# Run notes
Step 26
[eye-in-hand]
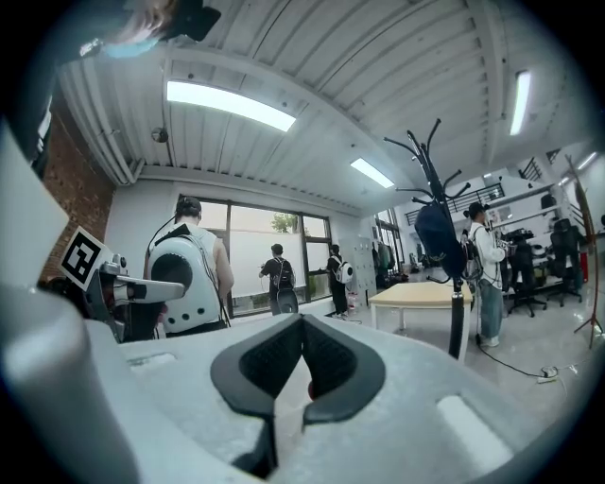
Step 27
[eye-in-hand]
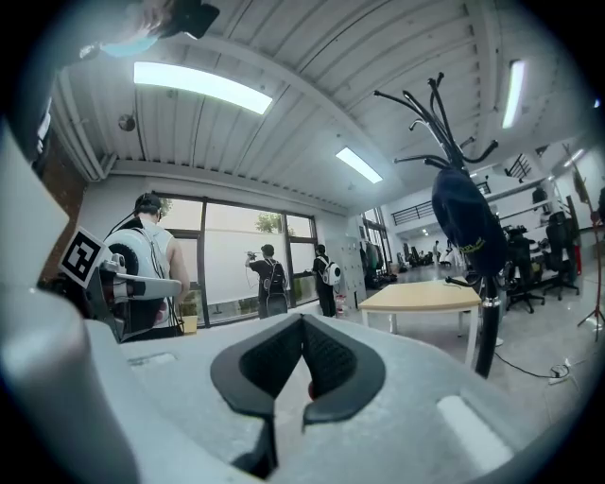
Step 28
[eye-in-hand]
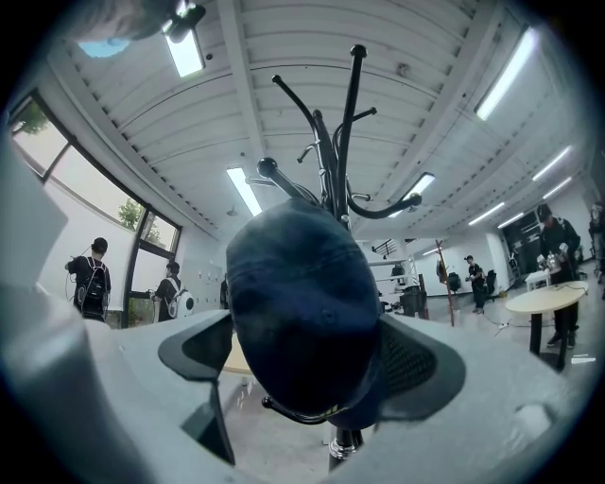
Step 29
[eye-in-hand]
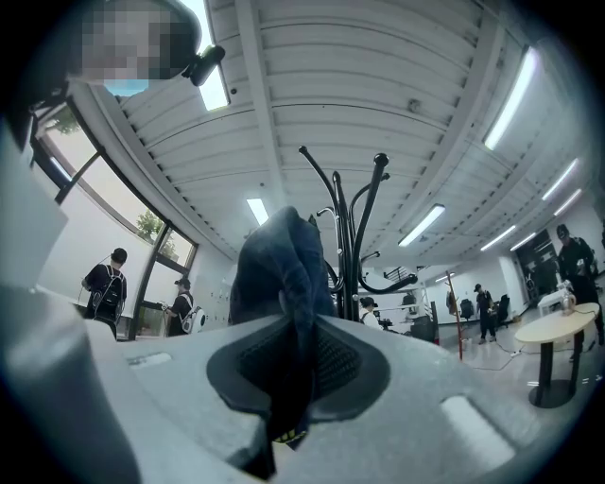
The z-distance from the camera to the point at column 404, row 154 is 1.27 metres.
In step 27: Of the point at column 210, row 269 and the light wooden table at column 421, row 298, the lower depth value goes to the light wooden table at column 421, row 298.
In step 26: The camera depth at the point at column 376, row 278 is 4.18 metres.
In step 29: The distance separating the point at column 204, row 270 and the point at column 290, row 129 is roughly 3.10 metres.
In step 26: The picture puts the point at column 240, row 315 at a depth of 2.29 metres.
